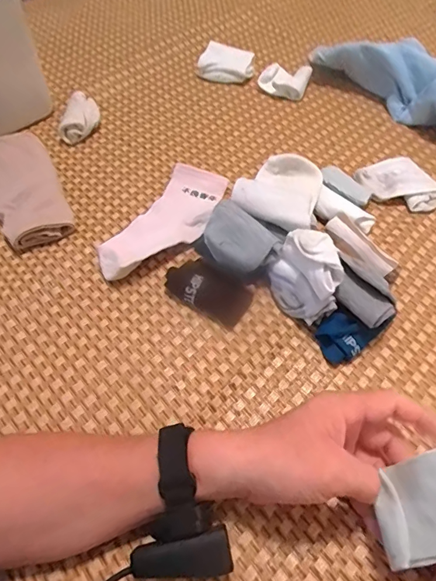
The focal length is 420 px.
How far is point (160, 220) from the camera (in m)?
0.51
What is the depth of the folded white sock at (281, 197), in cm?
52.6
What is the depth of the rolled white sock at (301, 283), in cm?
43.1
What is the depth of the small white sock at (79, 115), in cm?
63.8
